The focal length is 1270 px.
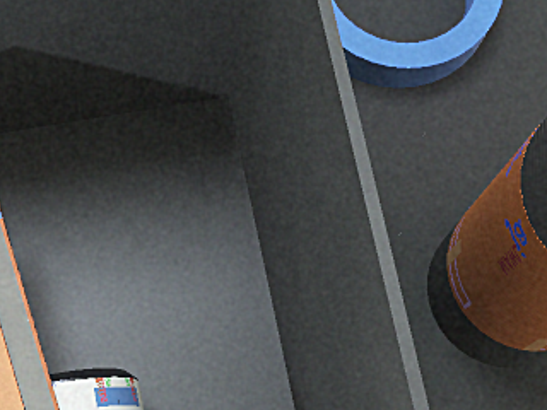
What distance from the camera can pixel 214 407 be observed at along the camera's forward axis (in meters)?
0.58

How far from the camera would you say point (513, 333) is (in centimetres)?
54.5

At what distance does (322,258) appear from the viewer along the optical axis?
46.2 centimetres

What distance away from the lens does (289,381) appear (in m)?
0.58

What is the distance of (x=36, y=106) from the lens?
23.09 inches

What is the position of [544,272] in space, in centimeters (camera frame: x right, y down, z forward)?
(10.0, 2.5, 47.5)

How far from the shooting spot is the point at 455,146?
0.63 meters

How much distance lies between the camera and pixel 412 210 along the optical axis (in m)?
0.62

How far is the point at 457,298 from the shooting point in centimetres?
56.4

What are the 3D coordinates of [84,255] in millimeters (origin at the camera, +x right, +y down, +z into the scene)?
(-89, 24, 593)

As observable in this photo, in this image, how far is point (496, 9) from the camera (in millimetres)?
632
